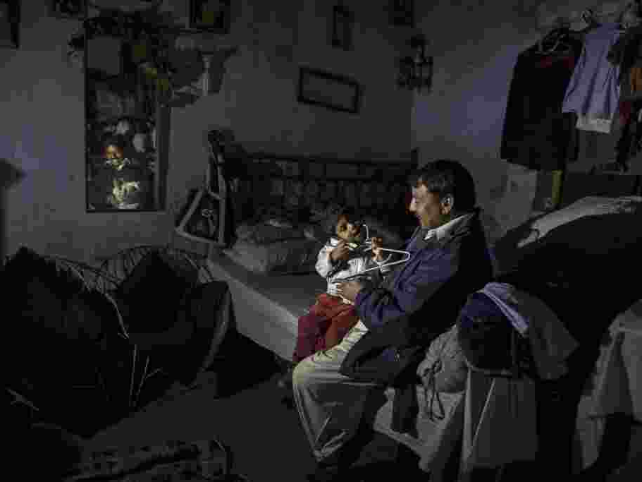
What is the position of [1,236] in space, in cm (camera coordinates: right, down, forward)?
(-232, -3, 361)

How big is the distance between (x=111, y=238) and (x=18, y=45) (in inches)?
59.2

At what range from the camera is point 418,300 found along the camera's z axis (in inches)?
79.2

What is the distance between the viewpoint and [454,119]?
4.91m

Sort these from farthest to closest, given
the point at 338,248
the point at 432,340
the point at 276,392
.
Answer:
the point at 276,392 → the point at 338,248 → the point at 432,340

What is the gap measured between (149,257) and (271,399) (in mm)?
1405

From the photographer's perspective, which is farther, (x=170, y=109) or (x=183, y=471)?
(x=170, y=109)

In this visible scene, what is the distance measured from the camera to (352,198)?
4.96m

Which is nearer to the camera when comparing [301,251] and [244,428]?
[244,428]

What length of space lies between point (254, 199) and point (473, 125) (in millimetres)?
2166

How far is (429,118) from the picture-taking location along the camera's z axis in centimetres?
520

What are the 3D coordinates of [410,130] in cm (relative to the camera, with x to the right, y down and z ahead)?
(96, -119, 542)

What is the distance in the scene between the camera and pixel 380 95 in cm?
513

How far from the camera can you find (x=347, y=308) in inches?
108

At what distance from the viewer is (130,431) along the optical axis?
9.07 feet

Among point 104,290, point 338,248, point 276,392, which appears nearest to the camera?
point 338,248

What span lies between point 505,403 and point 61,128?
3458 millimetres

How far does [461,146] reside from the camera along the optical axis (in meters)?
4.90

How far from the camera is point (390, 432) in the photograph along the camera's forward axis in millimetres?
2246

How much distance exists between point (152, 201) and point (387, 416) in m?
2.74

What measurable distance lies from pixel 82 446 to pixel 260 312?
49.0 inches

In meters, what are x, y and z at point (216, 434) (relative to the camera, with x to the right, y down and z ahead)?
(-0.58, 1.08, 2.80)
